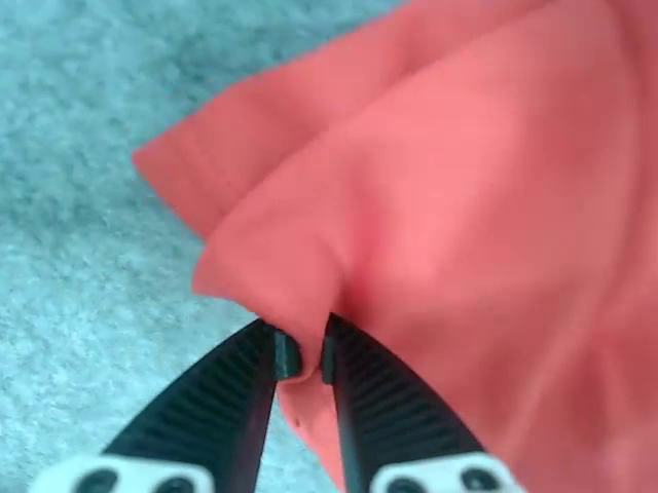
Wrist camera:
How long would a straight line from the red shirt at (484, 205) to pixel (335, 282) be? Give it in centimeters. Digits only. -> 4
Guess how far pixel (582, 68) is from the lens. Give it in centimeters. Digits only. -> 9
Please report the distance between the lens and pixel (564, 58). Give it in centimeters. Digits only. -> 9
Estimate how far from the lens the red shirt at (484, 205) is. Give it in centimeters. Digits only. -> 11
